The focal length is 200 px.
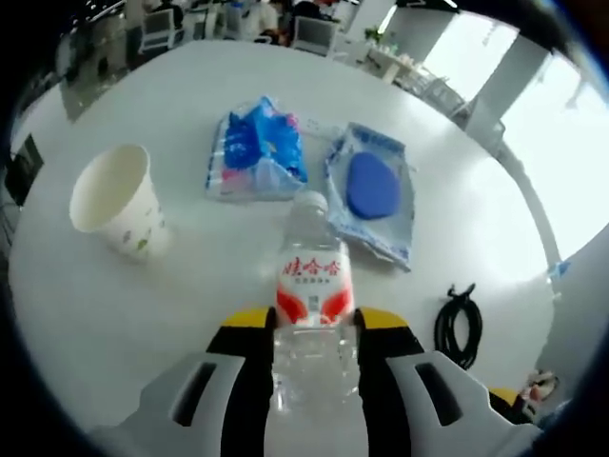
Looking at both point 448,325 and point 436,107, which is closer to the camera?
point 448,325

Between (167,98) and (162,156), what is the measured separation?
17.0 cm

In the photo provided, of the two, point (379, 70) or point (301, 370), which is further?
point (379, 70)

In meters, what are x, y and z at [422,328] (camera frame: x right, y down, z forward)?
(0.123, 0.118, 0.179)

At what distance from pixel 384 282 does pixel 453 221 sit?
0.211 metres

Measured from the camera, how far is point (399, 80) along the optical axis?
1898 mm

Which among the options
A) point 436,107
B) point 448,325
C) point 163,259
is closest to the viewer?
point 163,259

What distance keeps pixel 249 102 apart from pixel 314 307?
324 millimetres

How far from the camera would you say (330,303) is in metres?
0.096

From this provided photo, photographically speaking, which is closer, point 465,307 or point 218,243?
point 218,243

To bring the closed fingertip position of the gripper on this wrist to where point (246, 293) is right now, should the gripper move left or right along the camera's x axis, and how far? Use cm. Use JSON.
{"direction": "left", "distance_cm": 5.1}

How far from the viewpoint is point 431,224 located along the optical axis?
26.7 centimetres

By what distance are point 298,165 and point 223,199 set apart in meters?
0.089

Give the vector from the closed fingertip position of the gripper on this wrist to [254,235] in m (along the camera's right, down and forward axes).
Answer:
(-0.050, -0.039, 0.052)

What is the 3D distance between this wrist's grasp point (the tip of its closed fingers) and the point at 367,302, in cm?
8.1

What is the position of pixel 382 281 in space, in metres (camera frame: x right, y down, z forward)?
(0.071, 0.060, 0.194)

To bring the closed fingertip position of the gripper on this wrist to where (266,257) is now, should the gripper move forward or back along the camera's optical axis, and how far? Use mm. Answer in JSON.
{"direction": "forward", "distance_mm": 46}

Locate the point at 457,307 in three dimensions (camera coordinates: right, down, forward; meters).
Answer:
(0.181, 0.107, 0.189)

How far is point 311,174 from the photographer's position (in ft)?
0.769

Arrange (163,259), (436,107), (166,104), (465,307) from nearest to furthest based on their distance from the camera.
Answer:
(163,259)
(465,307)
(166,104)
(436,107)

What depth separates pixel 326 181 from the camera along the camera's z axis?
0.754 ft

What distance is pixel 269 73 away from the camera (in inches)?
14.45

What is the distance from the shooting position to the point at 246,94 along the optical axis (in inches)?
11.52

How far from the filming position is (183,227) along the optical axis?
0.157 m

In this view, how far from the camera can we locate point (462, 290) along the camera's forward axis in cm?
22.5

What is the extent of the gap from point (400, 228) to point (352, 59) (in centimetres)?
271.2

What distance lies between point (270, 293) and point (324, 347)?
3.20 inches
